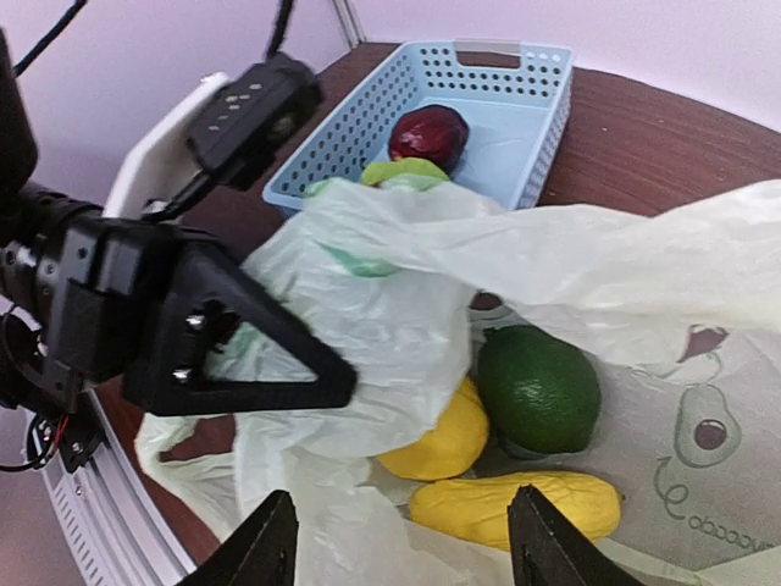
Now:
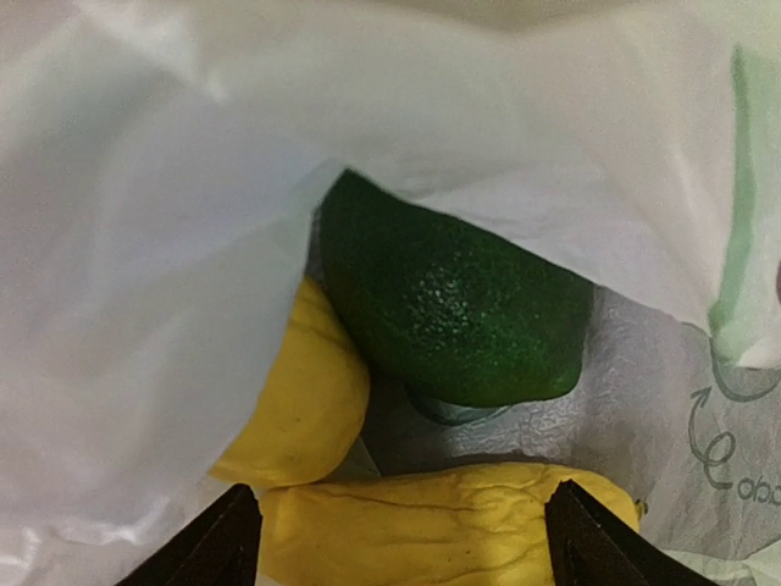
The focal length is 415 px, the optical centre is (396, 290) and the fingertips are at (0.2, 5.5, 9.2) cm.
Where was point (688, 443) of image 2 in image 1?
[654, 487]
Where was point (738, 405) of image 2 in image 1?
[691, 470]
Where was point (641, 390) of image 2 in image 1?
[627, 453]
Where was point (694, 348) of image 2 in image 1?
[663, 433]
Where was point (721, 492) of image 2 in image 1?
[677, 521]
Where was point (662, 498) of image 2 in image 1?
[634, 517]
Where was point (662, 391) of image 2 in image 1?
[639, 455]
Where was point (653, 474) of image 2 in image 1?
[629, 501]
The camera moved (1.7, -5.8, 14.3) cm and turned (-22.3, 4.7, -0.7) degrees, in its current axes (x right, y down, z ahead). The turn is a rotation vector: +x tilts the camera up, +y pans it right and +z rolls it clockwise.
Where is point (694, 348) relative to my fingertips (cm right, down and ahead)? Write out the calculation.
Same point in image 1: (663, 433)
Lens distortion: too large to triangulate
Depth by eye ~ 12.6 cm
Right of the camera ~ 11.2 cm
Down from the camera ~ 2.2 cm
From the fingertips = (right, down, depth) - fingertips = (11.2, 2.2, 12.6) - (0.2, 5.5, 9.2) = (11.0, -3.3, 3.4) cm
Is that point where the fingertips would close? no
